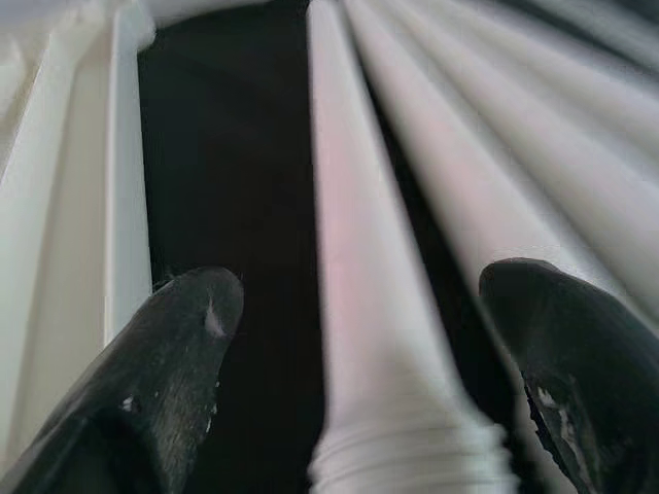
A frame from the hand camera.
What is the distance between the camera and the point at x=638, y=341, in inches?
Around 2.5 inches.
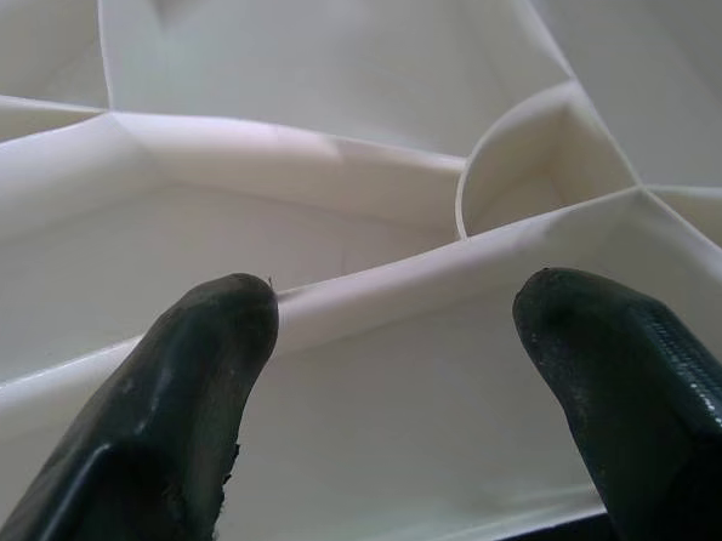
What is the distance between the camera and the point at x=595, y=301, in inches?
Around 3.0 inches.
